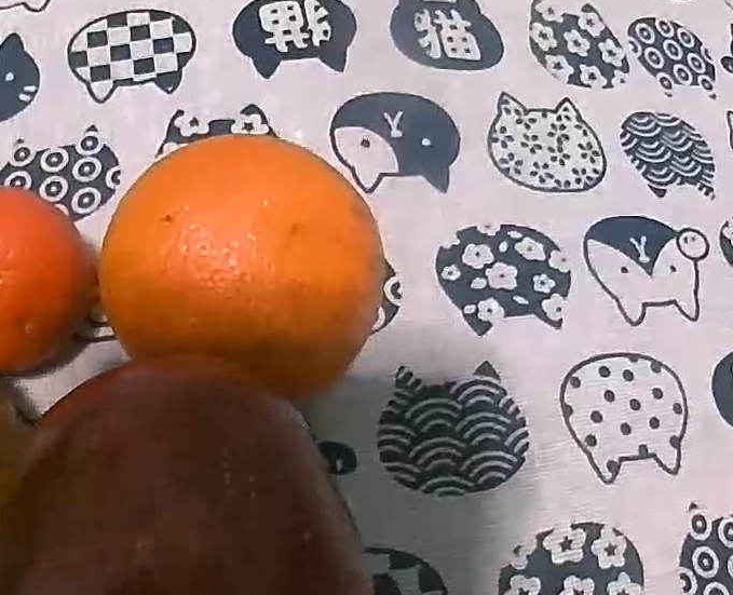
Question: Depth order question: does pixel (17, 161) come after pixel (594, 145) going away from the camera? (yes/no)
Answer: no

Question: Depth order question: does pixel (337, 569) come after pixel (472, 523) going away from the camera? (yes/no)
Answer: no

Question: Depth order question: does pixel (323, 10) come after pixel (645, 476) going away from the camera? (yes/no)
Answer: yes

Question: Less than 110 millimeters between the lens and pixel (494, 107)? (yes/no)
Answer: no

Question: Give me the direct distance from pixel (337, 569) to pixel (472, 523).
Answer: Estimated: 81 millimeters.

